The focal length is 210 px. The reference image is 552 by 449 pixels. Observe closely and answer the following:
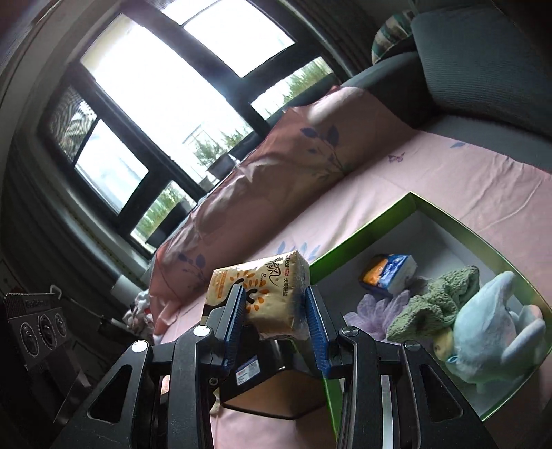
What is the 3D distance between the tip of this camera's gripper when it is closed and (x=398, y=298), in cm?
15.0

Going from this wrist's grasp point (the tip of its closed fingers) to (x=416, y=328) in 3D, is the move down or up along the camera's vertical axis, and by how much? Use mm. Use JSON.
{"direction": "down", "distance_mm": 30}

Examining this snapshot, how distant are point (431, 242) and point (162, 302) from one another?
33.62 inches

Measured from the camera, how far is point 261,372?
15.1 cm

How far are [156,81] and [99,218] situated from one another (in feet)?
3.383

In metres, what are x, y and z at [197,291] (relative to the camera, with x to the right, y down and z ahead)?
(-0.277, 0.199, 0.719)

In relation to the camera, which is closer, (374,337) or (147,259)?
(374,337)

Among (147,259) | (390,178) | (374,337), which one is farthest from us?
(147,259)

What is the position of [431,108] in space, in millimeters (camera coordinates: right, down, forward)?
(499, -405, 444)

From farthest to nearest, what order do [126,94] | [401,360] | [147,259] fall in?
1. [147,259]
2. [126,94]
3. [401,360]

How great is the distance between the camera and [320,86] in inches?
43.53

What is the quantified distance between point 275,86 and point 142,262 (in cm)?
150.8

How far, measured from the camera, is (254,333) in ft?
0.356

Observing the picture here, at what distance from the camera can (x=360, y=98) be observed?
0.493 metres

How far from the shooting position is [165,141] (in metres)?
1.127

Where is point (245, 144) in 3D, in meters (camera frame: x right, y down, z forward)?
(-0.178, -0.576, 1.245)

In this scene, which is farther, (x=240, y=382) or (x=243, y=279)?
(x=240, y=382)

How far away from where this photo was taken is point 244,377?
15.8 centimetres

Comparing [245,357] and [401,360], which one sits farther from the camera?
[245,357]

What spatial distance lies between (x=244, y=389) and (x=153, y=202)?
1.396 meters

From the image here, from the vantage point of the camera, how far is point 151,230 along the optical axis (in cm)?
139.8

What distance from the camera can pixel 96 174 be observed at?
1096 millimetres

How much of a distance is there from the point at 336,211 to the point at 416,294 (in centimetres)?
29.1

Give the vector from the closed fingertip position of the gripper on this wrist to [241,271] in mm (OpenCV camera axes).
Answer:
(-23, -13, 11)

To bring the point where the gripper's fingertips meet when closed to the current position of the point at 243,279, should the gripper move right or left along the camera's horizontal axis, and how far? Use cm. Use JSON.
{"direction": "left", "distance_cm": 2.1}

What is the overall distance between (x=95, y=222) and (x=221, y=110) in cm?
116.4

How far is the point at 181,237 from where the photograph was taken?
0.721 meters
